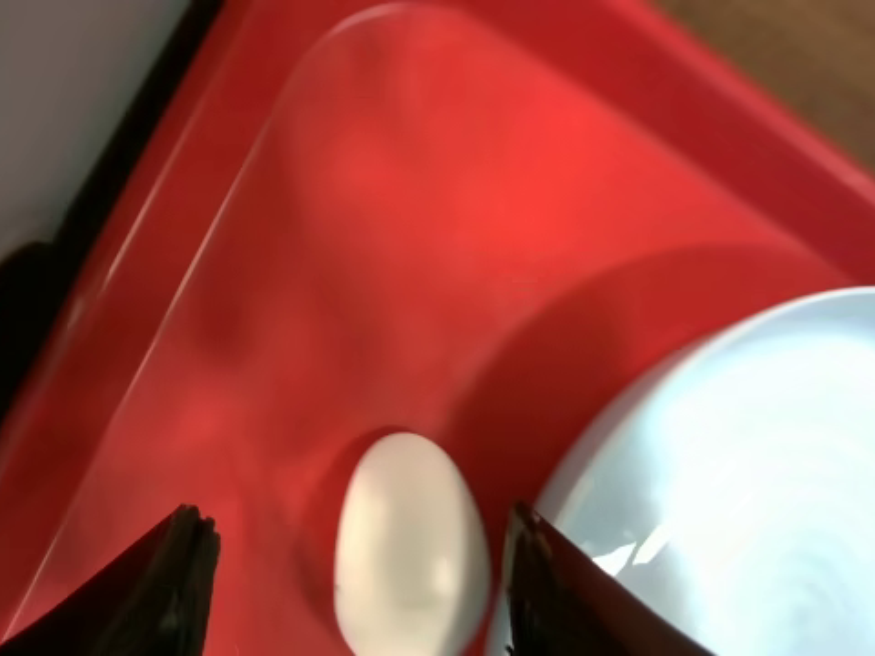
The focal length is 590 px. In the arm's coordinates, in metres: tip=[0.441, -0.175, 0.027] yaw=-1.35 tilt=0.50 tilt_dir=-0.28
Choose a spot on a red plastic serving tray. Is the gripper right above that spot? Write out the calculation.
Red plastic serving tray: at (507, 197)
Where the gripper would land: (316, 482)
Error right in the image: about 0.044 m
Error up in the image: about 0.064 m
Image right, in the arm's axes = (cos(yaw), sin(yaw)) = (cos(-1.35), sin(-1.35)) = (0.219, -0.976)
Image up, in the arm's axes = (-sin(yaw), cos(yaw)) = (0.976, 0.219)
Move = error right * image right + error up * image up = 0.044 * (0.219, -0.976) + 0.064 * (0.976, 0.219) = (0.072, -0.029) m
New position = tip + move = (0.441, -0.175) + (0.072, -0.029) = (0.513, -0.204) m
Length of the move = sqrt(0.072^2 + (-0.029)^2) = 0.078 m
Lined up (within 0.02 m)? 0.078 >= 0.02, so no
